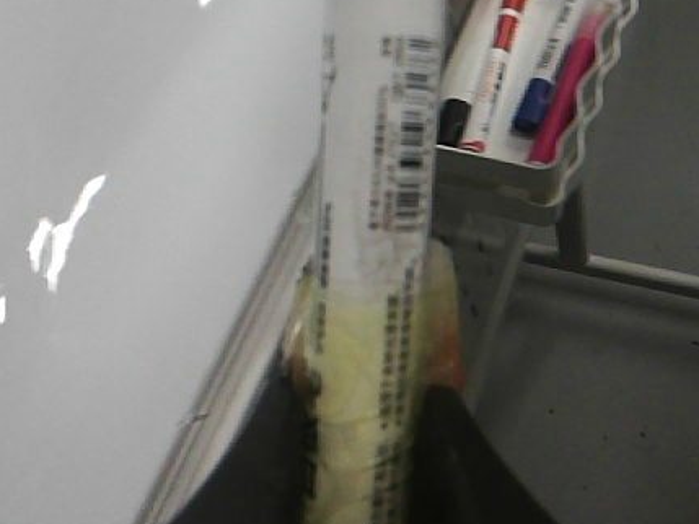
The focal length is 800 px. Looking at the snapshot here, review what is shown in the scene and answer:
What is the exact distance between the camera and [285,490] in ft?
0.281

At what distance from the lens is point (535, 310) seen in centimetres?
112.5

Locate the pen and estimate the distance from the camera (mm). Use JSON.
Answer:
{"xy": [370, 152], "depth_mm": 96}

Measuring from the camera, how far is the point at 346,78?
0.096 meters

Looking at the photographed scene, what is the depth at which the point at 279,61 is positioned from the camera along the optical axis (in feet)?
0.865

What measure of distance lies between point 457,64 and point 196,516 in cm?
45.2

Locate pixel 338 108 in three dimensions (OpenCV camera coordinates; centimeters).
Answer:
(-0.1, -1.9, 9.7)

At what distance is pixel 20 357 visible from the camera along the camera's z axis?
215 millimetres

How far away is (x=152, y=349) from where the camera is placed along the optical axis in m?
0.233

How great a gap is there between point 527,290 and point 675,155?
0.985 feet

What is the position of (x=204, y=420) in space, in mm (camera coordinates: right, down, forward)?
(-42, 46, 239)

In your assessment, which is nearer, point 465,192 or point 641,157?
point 465,192

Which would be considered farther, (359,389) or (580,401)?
(580,401)

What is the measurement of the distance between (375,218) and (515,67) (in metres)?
0.420

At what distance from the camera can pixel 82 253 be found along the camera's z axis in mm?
226

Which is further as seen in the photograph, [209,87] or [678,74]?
[678,74]

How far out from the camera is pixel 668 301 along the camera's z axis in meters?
1.073

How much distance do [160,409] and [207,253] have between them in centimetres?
4.7
